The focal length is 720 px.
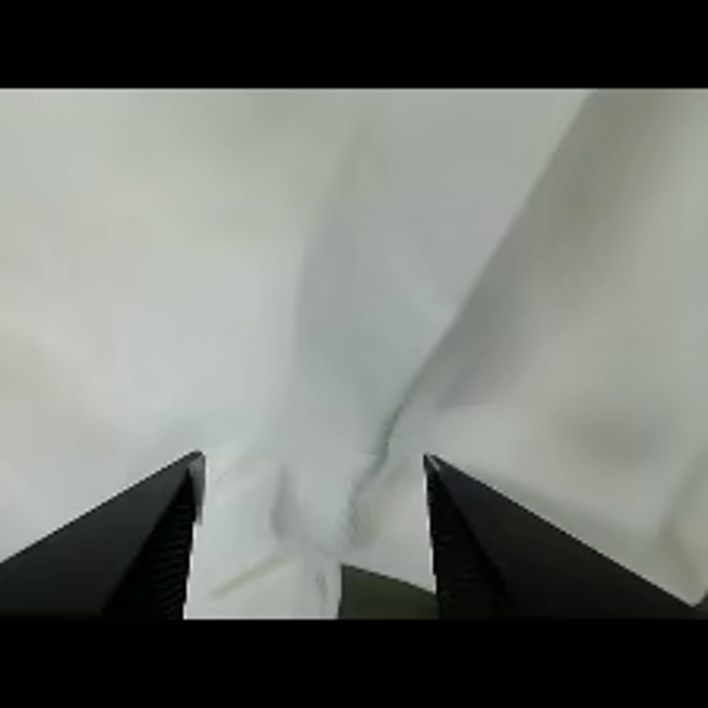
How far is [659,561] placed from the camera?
19.7cm

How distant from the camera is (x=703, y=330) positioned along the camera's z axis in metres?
0.17
